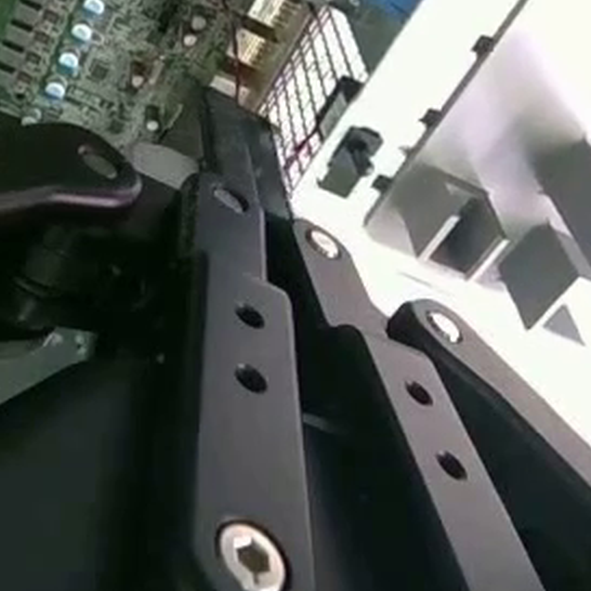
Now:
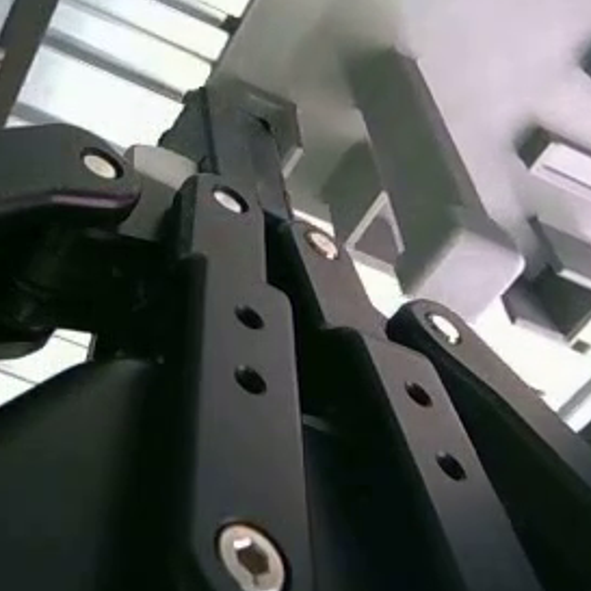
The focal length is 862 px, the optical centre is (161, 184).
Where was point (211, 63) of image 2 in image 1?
[406, 152]
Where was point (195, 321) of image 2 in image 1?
on the gripper
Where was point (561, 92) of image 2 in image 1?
out of view
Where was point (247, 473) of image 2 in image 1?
on the gripper
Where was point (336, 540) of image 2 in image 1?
on the gripper
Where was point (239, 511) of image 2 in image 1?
on the gripper
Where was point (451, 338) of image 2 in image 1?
on the gripper
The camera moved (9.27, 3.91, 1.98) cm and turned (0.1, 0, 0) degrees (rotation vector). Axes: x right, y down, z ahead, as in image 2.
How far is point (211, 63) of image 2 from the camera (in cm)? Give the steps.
In image 1: (406, 152)
Lens distortion: small
Without the rotation = (406, 152) rotated by (-0.1, 0, 0) degrees = (406, 154)
Parallax in x = 406 − 211 = 195 px
Pixels from centre = 406 − 161 = 245 px
Depth = (focal length × move right − pixels from centre × move ahead) ÷ parallax = (862 × 9.27 − 245 × 1.98) ÷ 195 = (7990.74 − 485.1) ÷ 195 = 7505.64 ÷ 195 = 38.5 cm
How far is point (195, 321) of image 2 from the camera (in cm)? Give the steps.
In image 1: it moves with the camera, so can't triangulate
Estimated depth ≈ 9.1 cm
